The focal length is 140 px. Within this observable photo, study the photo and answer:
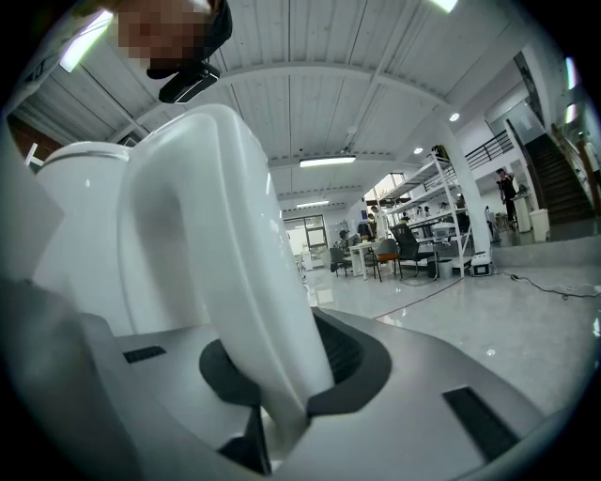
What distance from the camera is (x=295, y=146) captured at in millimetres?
2569

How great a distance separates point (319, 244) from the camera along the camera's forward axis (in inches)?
184.98

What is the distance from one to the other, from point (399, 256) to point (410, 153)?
8.064 ft

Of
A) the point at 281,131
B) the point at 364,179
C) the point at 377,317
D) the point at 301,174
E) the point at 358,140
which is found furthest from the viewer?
the point at 364,179

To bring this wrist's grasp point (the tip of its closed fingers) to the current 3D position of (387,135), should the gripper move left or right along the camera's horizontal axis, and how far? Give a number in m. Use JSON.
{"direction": "right", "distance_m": 1.916}

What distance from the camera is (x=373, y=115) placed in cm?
183.7

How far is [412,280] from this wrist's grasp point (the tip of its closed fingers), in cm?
280.2

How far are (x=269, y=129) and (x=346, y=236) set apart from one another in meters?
3.005

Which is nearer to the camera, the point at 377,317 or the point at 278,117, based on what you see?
the point at 377,317

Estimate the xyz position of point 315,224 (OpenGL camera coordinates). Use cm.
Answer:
(58.6, 46.9, -479.8)

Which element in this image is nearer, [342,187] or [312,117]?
[312,117]

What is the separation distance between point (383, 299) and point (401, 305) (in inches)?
13.20

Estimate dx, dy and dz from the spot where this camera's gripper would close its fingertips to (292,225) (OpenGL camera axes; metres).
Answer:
(-0.177, 0.487, -4.687)

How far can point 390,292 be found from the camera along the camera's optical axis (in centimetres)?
179.9

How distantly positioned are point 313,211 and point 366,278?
2.859 m

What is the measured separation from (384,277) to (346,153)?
2782 millimetres

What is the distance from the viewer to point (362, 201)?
4.807 meters

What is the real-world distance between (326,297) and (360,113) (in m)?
3.166

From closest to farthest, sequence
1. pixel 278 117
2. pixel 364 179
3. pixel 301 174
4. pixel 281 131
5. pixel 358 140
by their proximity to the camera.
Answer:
pixel 278 117, pixel 281 131, pixel 358 140, pixel 301 174, pixel 364 179

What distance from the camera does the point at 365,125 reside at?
2.094 m

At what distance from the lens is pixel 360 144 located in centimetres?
264.0

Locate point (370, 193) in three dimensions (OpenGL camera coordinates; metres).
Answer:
(2.584, 1.593, -4.602)

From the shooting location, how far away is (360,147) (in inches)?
107.71

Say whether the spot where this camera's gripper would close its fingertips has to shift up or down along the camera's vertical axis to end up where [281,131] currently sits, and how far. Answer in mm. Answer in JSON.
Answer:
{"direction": "up", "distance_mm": 1952}

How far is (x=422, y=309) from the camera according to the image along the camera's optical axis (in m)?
1.086

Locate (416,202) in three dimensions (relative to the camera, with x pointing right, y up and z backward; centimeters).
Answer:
(242.3, 74.1, -235.3)
